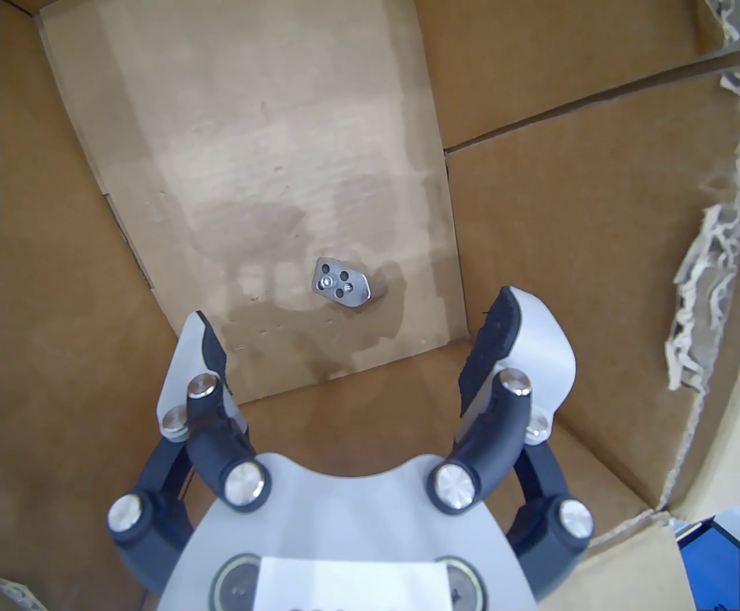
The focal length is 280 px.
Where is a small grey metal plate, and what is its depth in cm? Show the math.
Location: (341, 282)
Endpoints: (314, 271), (372, 296)
Size in pixels = √((372 − 314)² + (296 − 271)²) = 63 px
True size ≈ 4.4 cm
Distance from the camera = focal length × true size ÷ size in pixels = 280 × 4.4 ÷ 63 = 19.6 cm
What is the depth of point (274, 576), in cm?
4.3
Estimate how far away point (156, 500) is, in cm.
6.5
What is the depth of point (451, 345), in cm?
22.9
